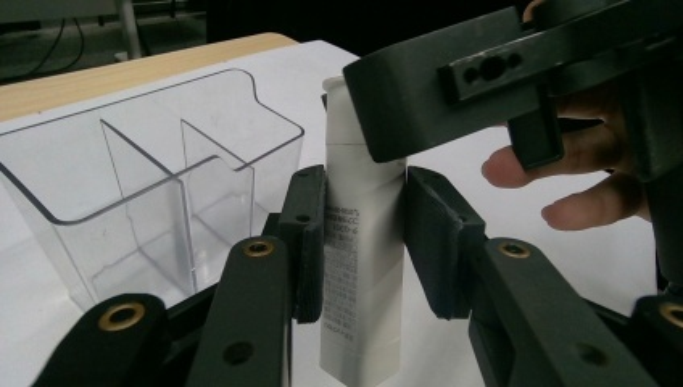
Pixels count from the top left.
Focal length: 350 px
Would you say the surface at (147, 171) lies more than 310 mm from where the camera is?

Nope

What's the depth of the surface at (240, 226) in this frame, in millimetres? Number only.

196

What distance separates the surface at (147, 171) from the surface at (260, 41), in millimetres? Number only.

455

